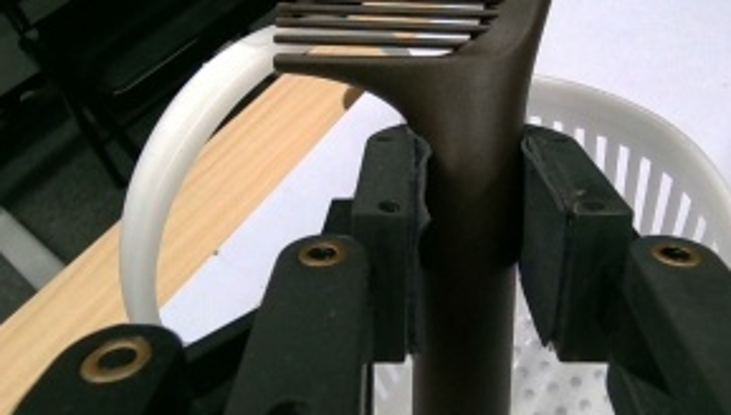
**Question:** delta depth the spot at pixel (x=274, y=99) vs the spot at pixel (x=631, y=325) (cm)? Roughly is fine.
**Answer:** Roughly 31cm.

**Question:** what is the distance from camera to the spot at pixel (x=641, y=191) minus the distance to the spot at pixel (x=618, y=332)
(in cm) Roughly is fine.
**Answer:** Roughly 7cm.

**Question:** What's the range from the camera to the spot at pixel (x=13, y=54) (cm)? Roughly is fine.
**Answer:** Roughly 134cm.

**Question:** distance camera the spot at pixel (x=418, y=150)
(in cm) Roughly is fine.
**Answer:** Roughly 10cm.

**Question:** What's the straight distance from the spot at pixel (x=631, y=325) over to the spot at pixel (x=13, y=54) (cm)? Roughly is fine.
**Answer:** Roughly 157cm.

**Question:** distance from the spot at pixel (x=641, y=191) to the spot at pixel (x=274, y=99) (cm)? Roughly is fine.
**Answer:** Roughly 29cm.

**Question:** Please compute the straight-line distance between the spot at pixel (x=418, y=150) and the spot at pixel (x=618, y=332). (in cm) Roughly is fine.
**Answer:** Roughly 4cm.

